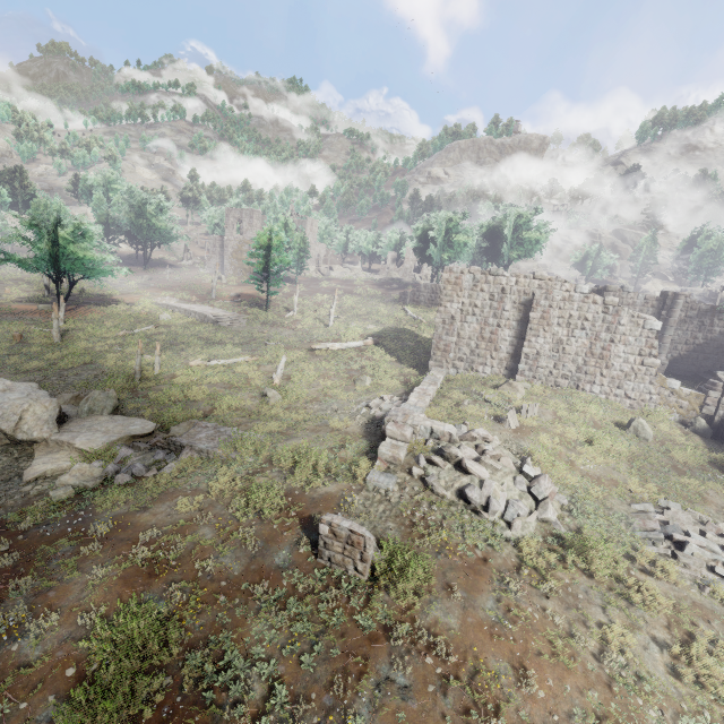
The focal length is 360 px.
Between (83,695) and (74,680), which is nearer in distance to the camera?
(83,695)

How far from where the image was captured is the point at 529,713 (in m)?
6.55

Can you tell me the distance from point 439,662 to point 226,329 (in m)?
31.5

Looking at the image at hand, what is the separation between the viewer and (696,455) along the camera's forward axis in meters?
15.1

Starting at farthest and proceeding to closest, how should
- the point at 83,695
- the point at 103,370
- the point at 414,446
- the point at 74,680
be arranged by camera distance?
the point at 103,370, the point at 414,446, the point at 74,680, the point at 83,695

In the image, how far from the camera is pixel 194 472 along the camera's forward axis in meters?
11.9

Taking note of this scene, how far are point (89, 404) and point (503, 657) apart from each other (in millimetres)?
17279

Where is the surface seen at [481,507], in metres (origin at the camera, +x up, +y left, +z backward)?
(-4.27, -3.51, -10.63)

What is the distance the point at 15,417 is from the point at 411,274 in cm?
6821

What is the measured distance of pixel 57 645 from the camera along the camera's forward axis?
6574 mm

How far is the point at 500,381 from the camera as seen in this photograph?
68.1 ft

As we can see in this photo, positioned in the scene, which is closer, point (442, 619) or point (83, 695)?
point (83, 695)

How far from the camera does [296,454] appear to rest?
1189 cm

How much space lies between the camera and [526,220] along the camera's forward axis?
154 feet

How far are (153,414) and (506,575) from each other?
15249 millimetres

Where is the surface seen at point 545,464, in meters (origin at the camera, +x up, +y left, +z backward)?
(-3.64, -6.54, -12.88)

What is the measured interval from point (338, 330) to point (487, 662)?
2557 centimetres

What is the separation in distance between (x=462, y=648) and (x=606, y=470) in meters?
9.82

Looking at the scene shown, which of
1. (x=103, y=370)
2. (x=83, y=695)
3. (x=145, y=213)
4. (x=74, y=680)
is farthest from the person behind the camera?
(x=145, y=213)

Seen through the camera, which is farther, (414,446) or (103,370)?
(103,370)

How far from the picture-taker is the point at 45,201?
6756 cm

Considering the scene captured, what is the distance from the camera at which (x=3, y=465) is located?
12.6 metres

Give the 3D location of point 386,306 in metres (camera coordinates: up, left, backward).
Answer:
(6.81, -2.96, -44.03)
